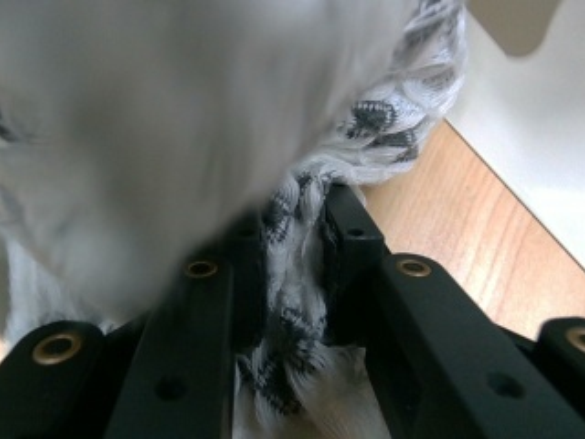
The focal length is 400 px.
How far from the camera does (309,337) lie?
0.084 meters

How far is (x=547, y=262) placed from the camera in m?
0.116

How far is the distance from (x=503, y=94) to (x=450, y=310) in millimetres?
105

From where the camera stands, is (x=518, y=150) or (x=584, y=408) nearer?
(x=584, y=408)

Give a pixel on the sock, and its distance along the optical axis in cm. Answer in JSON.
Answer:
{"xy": [298, 275], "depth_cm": 8.9}

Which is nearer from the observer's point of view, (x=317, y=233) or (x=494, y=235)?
(x=317, y=233)

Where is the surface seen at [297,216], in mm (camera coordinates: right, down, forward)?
(1, -1, 92)

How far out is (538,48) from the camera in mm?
152

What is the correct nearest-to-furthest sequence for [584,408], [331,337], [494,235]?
1. [584,408]
2. [331,337]
3. [494,235]

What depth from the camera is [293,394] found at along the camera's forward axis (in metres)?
0.084

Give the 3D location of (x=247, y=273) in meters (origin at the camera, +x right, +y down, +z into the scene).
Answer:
(-0.009, 0.011, 0.082)

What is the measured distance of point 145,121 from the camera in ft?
0.299

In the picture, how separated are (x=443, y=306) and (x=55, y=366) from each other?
0.061m

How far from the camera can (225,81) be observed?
0.090 m

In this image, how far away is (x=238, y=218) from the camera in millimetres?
89

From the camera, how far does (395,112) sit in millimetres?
98

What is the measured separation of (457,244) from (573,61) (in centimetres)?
8.7

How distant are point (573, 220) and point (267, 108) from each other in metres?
0.095
